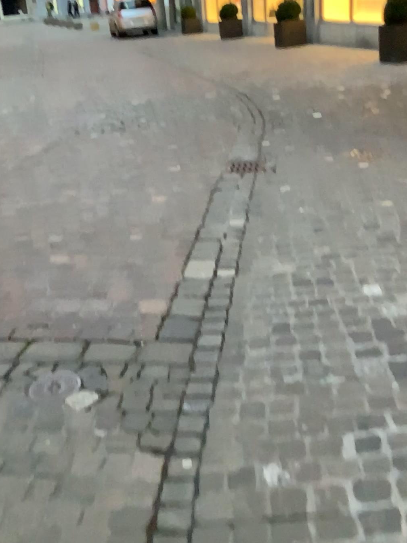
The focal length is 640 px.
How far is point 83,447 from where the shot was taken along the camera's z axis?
1975 mm

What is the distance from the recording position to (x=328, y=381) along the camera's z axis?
85.2 inches

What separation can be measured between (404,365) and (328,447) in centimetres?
49

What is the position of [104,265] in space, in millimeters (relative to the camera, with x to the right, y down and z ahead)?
(-496, -30, 3223)

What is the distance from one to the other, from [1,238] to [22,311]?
1.03 metres

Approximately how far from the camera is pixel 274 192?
409cm

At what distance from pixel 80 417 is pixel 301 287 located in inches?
45.9

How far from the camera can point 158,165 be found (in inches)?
192

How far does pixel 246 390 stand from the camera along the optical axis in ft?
7.17

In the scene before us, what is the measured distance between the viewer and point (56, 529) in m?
1.68

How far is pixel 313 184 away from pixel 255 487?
2.74 m

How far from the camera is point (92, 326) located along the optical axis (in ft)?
8.76

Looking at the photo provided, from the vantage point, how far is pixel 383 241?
3.21 m

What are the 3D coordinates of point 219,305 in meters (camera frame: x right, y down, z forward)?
(0.07, 0.14, 2.76)

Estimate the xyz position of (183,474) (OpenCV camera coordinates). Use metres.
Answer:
(-0.06, 0.57, 1.85)

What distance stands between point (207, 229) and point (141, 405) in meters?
1.62

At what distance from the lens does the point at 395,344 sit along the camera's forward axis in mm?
2311
